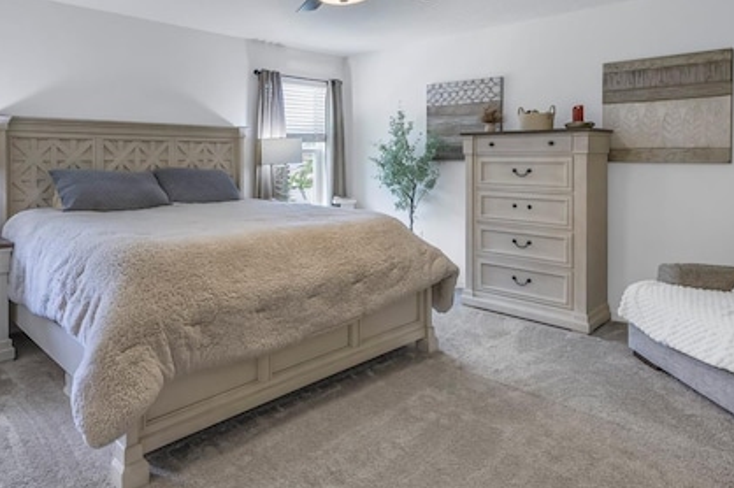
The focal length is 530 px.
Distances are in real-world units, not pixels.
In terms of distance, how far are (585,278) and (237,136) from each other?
10.5 ft

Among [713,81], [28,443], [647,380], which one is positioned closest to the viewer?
[28,443]

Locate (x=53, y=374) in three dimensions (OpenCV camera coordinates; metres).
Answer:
(-1.87, 0.78, 2.97)

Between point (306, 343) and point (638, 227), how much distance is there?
296cm

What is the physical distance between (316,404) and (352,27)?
3358mm

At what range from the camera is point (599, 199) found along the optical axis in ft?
14.1

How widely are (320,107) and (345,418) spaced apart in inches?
159

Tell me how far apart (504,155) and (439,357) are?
6.00ft

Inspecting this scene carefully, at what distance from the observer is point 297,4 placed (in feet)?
12.9

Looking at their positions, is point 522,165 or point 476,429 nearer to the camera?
point 476,429

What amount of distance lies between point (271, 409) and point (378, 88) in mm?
4089

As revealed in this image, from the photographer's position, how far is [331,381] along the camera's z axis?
308cm

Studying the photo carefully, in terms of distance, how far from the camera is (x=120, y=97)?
13.5 ft

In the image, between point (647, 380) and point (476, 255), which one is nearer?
point (647, 380)

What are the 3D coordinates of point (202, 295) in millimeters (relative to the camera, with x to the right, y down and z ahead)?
(-704, 219, 2188)

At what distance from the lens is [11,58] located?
11.3ft

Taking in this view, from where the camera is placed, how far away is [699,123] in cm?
405

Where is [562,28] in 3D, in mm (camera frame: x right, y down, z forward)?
(1601, -1801, 4550)

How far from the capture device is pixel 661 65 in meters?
4.12

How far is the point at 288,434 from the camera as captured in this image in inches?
97.8

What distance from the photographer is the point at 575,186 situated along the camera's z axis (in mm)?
4101

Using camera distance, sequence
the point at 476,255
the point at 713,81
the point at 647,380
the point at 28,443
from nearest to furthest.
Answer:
the point at 28,443, the point at 647,380, the point at 713,81, the point at 476,255

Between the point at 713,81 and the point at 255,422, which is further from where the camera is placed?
the point at 713,81
